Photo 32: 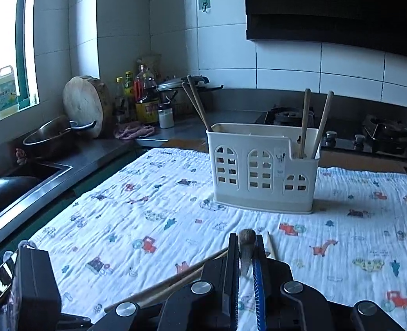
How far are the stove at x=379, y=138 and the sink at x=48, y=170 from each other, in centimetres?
128.4 cm
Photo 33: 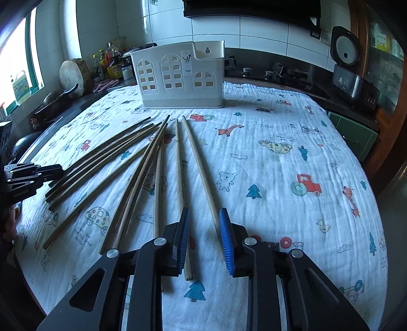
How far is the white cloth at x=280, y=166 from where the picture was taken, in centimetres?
18.2 cm
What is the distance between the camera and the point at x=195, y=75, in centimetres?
25.7 cm
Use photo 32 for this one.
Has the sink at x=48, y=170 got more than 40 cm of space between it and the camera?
yes
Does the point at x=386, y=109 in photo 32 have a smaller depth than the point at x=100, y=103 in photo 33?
no
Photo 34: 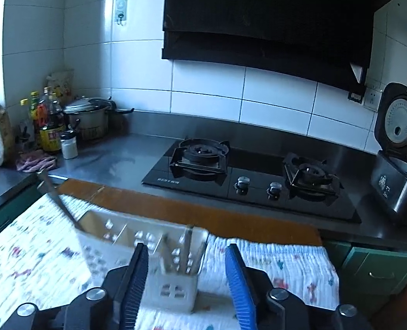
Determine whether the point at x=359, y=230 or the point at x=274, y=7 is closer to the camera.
the point at x=359, y=230
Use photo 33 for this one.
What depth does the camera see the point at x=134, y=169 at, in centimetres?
19.0 cm
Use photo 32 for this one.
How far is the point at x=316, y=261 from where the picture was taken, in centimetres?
29.3 cm
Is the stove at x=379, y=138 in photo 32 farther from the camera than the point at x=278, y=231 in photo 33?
yes
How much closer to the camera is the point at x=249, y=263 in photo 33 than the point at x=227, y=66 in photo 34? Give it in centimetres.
93.9 cm
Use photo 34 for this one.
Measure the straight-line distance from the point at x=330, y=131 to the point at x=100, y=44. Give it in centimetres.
120.6 cm
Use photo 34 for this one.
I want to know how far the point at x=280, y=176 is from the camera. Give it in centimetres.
89.4 cm
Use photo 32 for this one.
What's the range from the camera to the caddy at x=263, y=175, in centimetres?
40.1 cm
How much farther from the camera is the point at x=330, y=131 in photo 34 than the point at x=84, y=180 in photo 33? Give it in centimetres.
83.7 cm
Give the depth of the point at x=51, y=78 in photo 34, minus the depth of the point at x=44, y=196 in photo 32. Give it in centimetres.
38.8 cm
